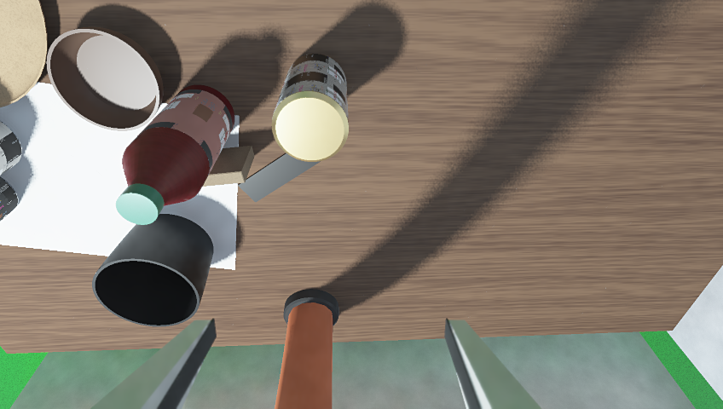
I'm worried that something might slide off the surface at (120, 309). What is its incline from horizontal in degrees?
88 degrees
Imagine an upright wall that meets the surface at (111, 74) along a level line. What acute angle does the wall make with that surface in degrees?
90 degrees
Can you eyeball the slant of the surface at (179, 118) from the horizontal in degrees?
90 degrees
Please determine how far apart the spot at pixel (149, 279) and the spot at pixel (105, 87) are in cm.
27 cm
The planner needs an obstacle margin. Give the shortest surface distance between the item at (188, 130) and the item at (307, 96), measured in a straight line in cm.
7 cm
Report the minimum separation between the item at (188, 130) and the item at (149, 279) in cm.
12 cm
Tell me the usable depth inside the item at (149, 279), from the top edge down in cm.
9 cm
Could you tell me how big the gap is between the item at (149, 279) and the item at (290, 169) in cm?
9 cm
